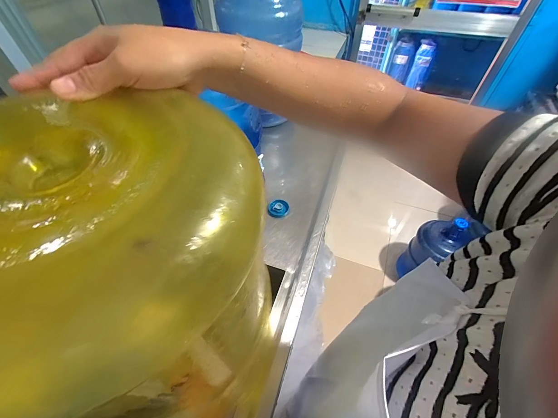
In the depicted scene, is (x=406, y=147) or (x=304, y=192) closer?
(x=406, y=147)

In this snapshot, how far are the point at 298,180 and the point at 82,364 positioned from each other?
697mm

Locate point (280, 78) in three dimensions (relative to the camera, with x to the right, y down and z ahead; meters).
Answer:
(0.001, -0.123, 0.244)

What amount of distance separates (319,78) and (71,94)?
213 mm

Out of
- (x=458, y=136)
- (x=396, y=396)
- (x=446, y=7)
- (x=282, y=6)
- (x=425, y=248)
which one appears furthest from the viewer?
(x=446, y=7)

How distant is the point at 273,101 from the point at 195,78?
7.8cm

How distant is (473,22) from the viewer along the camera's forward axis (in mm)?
1501

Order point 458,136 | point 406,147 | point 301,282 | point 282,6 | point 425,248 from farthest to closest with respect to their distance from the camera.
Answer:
1. point 425,248
2. point 282,6
3. point 301,282
4. point 406,147
5. point 458,136

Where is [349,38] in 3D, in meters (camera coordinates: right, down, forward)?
(0.438, -1.061, 1.621)

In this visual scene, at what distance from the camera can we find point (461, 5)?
56.19 inches

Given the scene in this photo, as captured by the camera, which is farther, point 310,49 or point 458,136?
point 310,49

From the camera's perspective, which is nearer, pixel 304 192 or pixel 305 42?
pixel 304 192

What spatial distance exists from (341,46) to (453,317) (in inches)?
68.46

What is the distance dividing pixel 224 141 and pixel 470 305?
24.2 centimetres

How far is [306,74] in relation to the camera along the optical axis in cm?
25.7

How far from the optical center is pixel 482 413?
0.544 ft

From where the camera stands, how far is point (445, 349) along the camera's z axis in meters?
0.218

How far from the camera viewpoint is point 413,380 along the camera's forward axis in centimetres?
22.5

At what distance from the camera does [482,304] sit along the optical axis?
8.42 inches

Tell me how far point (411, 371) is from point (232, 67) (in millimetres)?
312

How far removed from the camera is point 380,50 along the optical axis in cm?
222.4

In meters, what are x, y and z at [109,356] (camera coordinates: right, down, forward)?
(-0.078, 0.068, 0.120)

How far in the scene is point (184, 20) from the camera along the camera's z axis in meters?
0.416
